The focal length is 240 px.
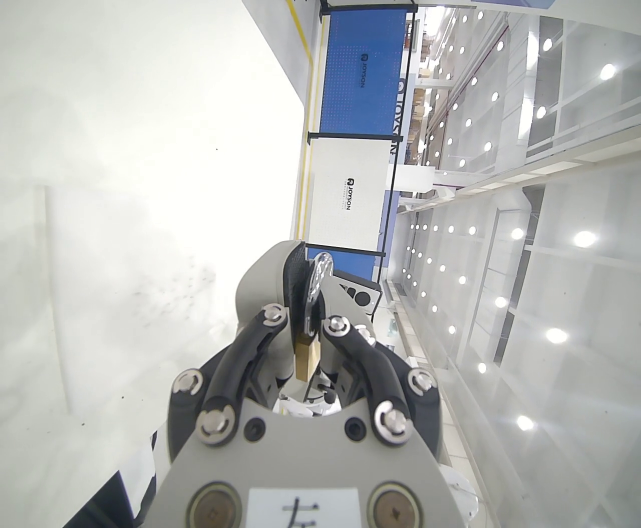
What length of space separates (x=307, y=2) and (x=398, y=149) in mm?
1705

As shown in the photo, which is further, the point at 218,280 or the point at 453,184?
the point at 453,184

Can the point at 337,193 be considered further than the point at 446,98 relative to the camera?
No

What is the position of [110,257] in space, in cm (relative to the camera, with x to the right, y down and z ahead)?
(-18.1, -0.6, 20.9)

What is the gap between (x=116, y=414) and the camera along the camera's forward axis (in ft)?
0.797

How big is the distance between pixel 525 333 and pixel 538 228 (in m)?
1.854

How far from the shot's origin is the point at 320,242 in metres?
3.103

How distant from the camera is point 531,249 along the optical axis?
4.111m

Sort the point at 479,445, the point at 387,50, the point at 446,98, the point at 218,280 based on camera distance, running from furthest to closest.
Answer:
the point at 446,98 → the point at 479,445 → the point at 387,50 → the point at 218,280

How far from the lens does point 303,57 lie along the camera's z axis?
231.7cm

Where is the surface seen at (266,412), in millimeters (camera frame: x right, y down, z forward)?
(-12, 40, 64)

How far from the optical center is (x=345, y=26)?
8.241ft

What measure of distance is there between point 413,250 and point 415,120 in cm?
367.4

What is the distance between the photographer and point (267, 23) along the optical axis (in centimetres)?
157.9

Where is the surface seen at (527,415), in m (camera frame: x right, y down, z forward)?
(3.600, 2.537, 3.708)

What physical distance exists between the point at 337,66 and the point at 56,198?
3304mm

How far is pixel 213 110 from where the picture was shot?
0.304 metres

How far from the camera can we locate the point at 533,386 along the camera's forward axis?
372.2 cm

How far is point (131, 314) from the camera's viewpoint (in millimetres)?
241

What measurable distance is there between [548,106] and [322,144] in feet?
12.438

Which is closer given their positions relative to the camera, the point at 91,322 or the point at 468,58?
the point at 91,322

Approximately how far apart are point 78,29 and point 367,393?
0.921ft

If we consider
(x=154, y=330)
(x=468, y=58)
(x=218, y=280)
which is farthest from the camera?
(x=468, y=58)
